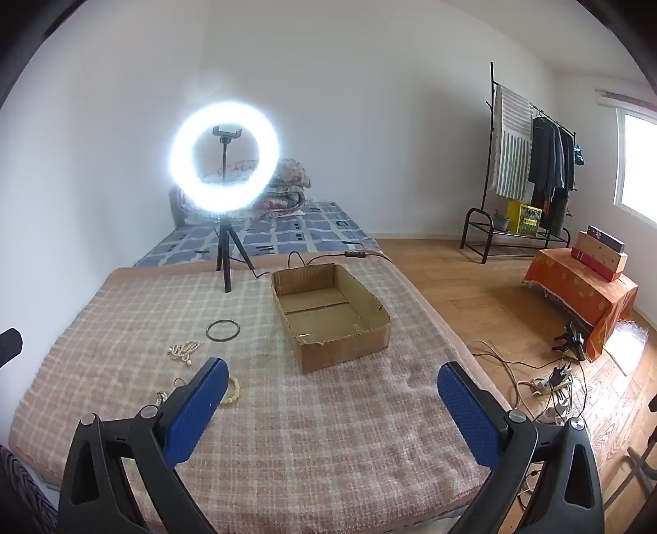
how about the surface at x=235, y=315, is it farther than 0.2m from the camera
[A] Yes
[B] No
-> [A]
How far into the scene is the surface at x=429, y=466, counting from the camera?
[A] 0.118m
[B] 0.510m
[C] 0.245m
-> [C]
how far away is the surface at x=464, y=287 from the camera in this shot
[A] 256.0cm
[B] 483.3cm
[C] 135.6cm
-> [C]
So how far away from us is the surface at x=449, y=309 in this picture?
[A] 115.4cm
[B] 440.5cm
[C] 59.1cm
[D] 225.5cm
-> [A]
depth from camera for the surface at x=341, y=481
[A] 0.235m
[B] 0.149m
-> [A]
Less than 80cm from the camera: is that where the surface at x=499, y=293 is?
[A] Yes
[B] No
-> [B]
